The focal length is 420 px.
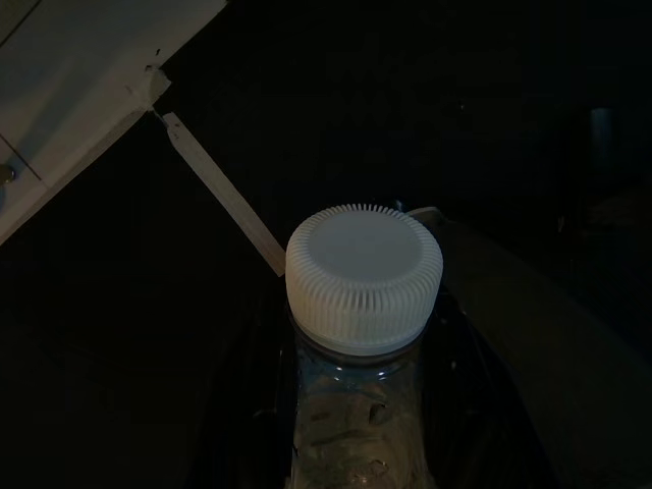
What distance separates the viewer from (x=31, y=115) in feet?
1.761

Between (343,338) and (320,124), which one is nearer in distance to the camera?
(343,338)

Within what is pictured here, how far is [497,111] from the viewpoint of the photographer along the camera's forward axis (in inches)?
21.88

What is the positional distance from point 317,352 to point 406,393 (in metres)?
0.017

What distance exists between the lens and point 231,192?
58.9 cm

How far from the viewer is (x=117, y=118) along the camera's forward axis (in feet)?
1.788

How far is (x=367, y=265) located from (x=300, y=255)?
1.2cm

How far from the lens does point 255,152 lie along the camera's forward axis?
0.582 m

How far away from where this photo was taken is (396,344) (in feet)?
0.229

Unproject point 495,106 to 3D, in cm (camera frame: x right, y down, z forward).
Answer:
(22.3, -18.4, 55.5)

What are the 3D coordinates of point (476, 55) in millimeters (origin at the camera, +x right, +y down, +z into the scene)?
(194, -248, 544)

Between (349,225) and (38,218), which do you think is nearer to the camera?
(349,225)

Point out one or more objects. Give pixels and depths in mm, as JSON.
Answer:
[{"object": "ribbed white screw cap", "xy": [364, 278], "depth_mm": 70}]

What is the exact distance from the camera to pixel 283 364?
0.218 feet

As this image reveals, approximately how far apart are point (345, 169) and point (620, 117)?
1.210 feet

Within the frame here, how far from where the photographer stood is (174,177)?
57.5 centimetres

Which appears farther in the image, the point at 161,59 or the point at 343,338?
the point at 161,59

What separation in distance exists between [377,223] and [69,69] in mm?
598
